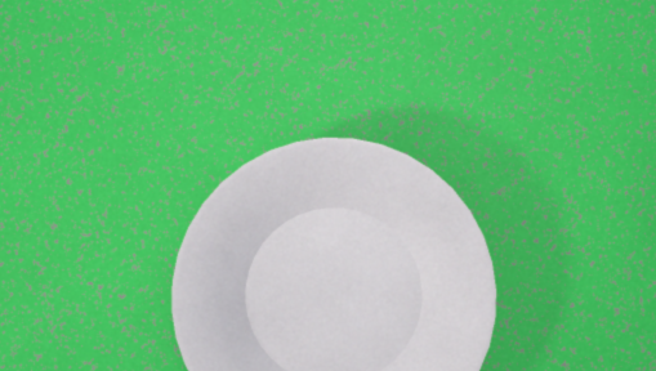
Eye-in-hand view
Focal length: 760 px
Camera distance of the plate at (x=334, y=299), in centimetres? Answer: 42.3
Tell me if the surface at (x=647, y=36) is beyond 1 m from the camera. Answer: no
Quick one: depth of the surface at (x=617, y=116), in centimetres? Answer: 42.9
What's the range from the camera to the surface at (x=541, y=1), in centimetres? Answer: 42.9
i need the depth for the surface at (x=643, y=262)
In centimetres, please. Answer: 42.8
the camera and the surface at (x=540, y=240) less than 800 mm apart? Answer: yes
